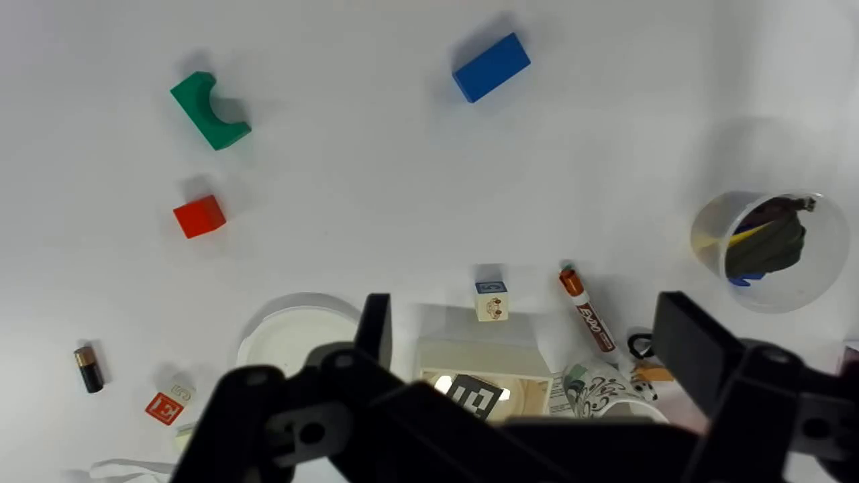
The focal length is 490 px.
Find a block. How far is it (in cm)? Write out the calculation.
Pixel: (502, 61)
Edges: (461, 89), (522, 47)
Span in the image = √((522 − 461)² + (89 − 47)²) = 74 px
True span ≈ 6.2 cm
Distance = focal length × true span / span in the image = 490 × 6.2 / 74 = 41.1 cm
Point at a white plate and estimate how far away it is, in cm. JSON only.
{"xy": [305, 326], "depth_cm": 51.3}
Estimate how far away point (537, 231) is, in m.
0.50
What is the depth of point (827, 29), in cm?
45.4
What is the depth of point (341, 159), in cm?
47.1
